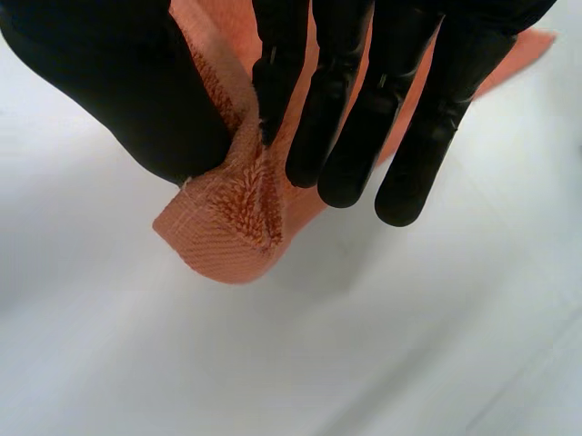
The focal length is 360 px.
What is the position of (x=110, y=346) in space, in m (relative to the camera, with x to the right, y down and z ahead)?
(-0.091, 0.068, 0.183)

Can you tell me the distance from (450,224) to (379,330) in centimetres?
8.3

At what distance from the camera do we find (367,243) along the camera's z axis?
213 millimetres

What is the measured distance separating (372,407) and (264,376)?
6.3 centimetres

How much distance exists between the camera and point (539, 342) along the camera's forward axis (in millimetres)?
219

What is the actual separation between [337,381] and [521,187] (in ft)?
0.60

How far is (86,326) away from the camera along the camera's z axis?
18.3 cm

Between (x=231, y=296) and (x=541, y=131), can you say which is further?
(x=541, y=131)

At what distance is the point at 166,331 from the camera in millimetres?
186

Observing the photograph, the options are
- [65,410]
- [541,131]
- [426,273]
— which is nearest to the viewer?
[65,410]

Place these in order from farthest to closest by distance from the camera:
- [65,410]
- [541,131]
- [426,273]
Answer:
[541,131]
[426,273]
[65,410]

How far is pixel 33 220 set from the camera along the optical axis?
189mm

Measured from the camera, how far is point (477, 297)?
0.22 m

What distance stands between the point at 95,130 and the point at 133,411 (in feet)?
0.49

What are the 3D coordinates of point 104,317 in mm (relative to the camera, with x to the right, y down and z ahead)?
(-95, 53, 184)

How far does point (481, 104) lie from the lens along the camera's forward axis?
0.26 meters

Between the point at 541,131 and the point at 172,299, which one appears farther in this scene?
the point at 541,131

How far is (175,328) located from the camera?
7.36 inches

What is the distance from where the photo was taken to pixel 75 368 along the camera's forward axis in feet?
0.59

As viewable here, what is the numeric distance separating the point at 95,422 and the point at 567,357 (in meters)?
0.27

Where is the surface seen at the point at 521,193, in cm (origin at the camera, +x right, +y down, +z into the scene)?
(16.3, -1.5, 24.7)

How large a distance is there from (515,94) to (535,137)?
0.122 ft
